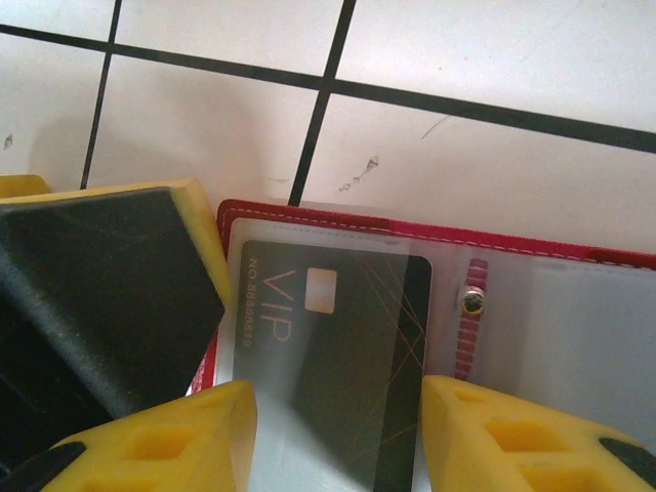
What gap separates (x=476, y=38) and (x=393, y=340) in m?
0.075

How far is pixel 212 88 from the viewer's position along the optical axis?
133 mm

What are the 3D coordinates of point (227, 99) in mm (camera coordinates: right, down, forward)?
(-32, -48, 130)

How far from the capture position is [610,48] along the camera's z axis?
83 mm

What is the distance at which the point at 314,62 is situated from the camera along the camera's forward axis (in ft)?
0.378

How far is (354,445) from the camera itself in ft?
0.343

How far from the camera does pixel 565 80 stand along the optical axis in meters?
0.087

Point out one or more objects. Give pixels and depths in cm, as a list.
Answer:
- black VIP credit card [333,359]: 10.6 cm
- red card holder [338,217]: 10.7 cm

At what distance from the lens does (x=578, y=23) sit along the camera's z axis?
0.086 m

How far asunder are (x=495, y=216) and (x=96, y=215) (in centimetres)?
8.4

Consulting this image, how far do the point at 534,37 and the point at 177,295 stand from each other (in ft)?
0.324

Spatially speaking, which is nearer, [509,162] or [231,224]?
[509,162]

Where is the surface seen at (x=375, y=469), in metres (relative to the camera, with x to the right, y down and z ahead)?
(0.012, 0.056, 0.103)

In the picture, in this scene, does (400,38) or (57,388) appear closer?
(57,388)

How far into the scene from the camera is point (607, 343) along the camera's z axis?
0.084m

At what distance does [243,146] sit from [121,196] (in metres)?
0.056

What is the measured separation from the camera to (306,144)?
0.383 feet

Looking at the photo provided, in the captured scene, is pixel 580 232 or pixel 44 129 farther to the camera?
pixel 44 129
